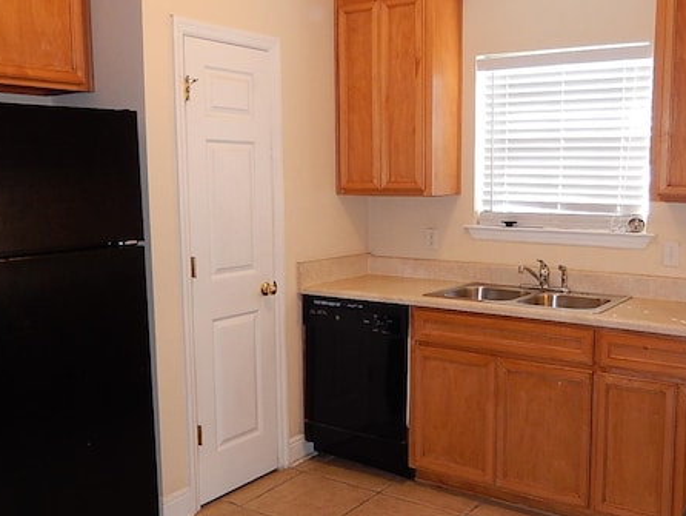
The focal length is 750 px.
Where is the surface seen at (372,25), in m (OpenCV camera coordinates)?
(0.15, -1.14, 3.67)

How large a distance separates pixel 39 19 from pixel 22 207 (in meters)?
0.85

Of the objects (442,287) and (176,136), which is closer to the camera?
(176,136)

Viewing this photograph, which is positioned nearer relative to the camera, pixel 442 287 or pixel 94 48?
pixel 94 48

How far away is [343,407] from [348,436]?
15 centimetres

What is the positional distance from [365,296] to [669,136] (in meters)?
1.51

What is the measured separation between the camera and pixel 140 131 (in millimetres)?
2974

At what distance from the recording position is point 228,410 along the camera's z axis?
11.2ft

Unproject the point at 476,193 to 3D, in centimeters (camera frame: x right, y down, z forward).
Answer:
(69, -33, 382)

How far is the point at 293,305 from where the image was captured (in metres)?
3.74

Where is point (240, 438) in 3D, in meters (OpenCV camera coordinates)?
(-0.47, 0.84, 3.49)

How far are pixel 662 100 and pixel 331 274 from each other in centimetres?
183

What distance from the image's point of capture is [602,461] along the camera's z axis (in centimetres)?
293

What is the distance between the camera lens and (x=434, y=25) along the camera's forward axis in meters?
3.52

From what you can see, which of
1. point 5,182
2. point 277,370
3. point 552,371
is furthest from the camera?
point 277,370

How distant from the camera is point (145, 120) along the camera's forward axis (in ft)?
9.72

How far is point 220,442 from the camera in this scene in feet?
11.1

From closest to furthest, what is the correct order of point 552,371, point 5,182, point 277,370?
1. point 5,182
2. point 552,371
3. point 277,370

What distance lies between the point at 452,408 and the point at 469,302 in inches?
19.8

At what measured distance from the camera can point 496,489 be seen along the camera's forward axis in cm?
326

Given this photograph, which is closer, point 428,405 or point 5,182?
point 5,182

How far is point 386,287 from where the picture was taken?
3.71m

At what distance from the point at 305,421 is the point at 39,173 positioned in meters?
1.91
